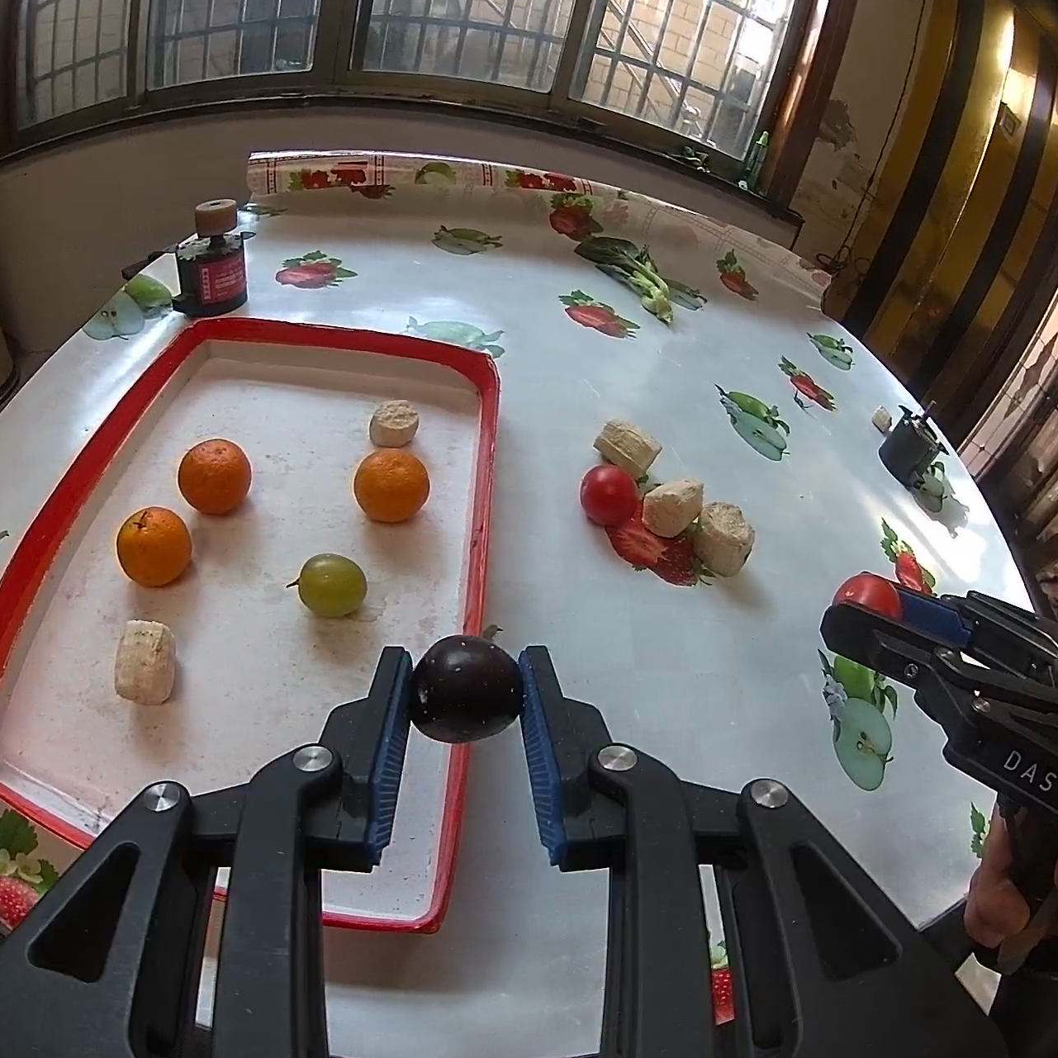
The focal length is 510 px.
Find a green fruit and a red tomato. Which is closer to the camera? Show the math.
Green fruit: at (334, 586), depth: about 19.4 cm
Red tomato: at (609, 497), depth: about 25.2 cm
Comparison: 19.4 < 25.2
Closer: green fruit
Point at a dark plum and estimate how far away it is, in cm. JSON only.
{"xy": [467, 683], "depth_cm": 10.7}
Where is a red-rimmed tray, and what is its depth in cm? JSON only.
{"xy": [242, 623], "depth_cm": 19.7}
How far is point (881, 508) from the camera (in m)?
0.342
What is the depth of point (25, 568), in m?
0.165
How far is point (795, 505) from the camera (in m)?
0.314
